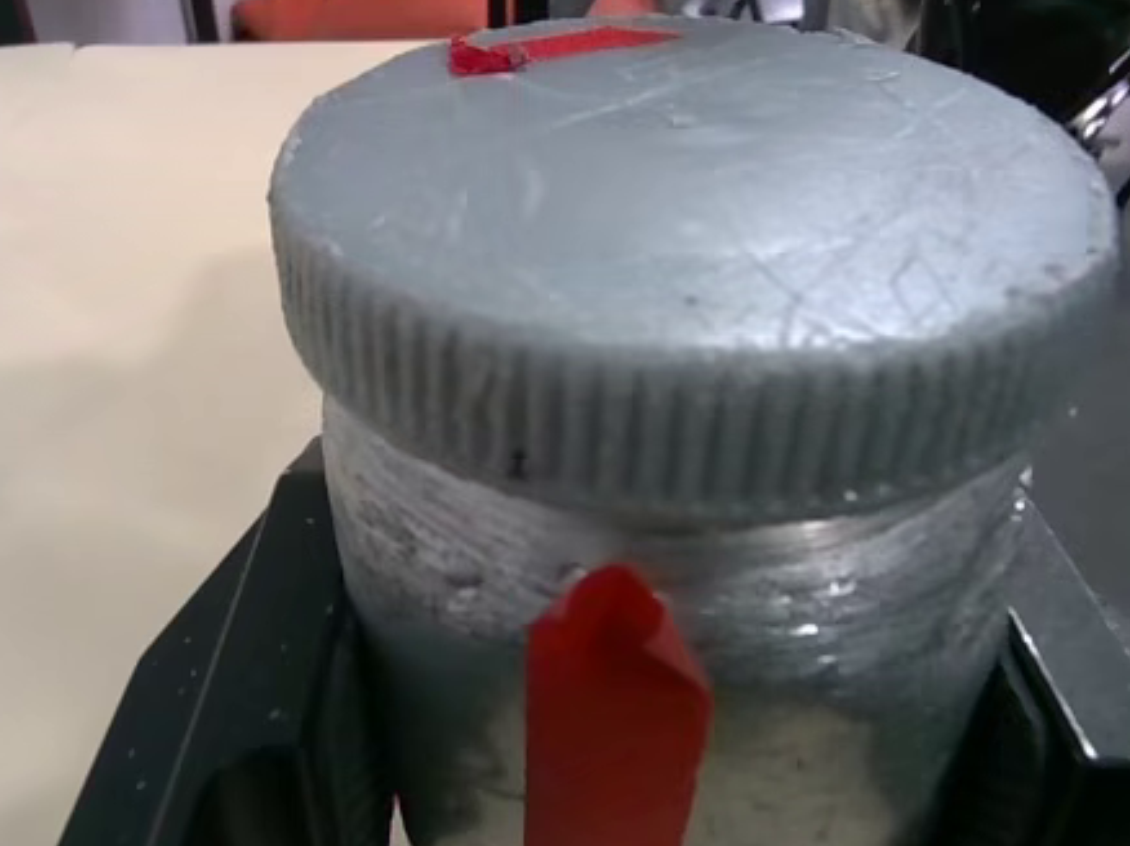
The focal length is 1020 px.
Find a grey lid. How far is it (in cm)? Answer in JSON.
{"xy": [862, 246], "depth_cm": 5.5}
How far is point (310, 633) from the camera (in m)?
0.063
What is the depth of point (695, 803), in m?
0.060
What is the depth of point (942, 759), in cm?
6.5
